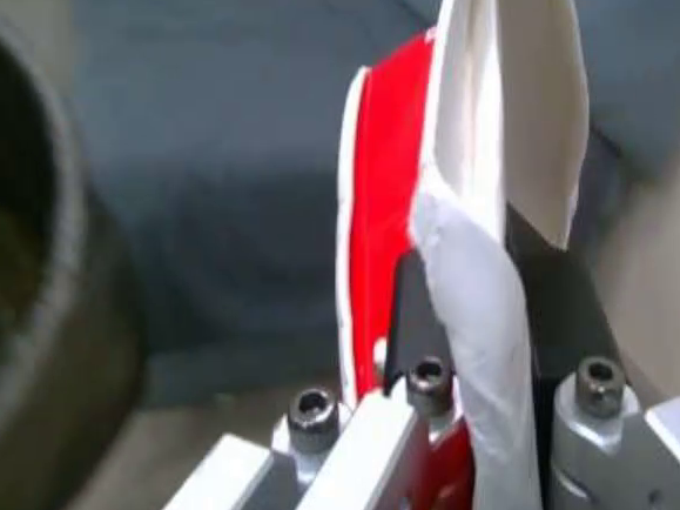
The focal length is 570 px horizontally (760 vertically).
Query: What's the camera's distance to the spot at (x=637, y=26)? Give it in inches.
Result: 28.5 inches
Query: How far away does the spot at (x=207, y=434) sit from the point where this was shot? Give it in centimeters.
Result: 76.0 centimeters
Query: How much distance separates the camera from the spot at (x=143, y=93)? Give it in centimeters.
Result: 68.4 centimeters
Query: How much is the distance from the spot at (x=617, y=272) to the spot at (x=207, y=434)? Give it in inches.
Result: 27.1 inches
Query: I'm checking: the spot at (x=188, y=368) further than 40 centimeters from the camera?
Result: yes
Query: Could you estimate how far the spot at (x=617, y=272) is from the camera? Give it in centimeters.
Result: 94.0 centimeters
